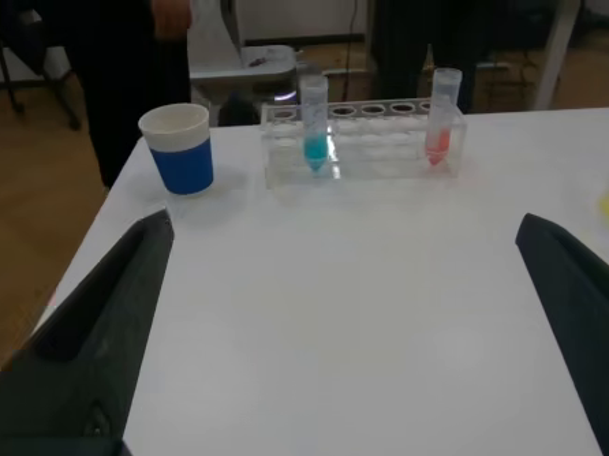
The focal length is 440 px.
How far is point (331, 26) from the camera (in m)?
3.303
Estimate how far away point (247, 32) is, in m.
3.265
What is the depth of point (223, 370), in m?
0.350
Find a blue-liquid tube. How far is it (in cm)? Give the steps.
Location: (313, 82)
Endpoints: (314, 75), (314, 171)
Span in the image = 171 − 75 = 96 px
Physical span ≈ 11.0 cm
Depth = focal length × physical span ÷ span in the image = 440 × 11.0 ÷ 96 = 50.4 cm
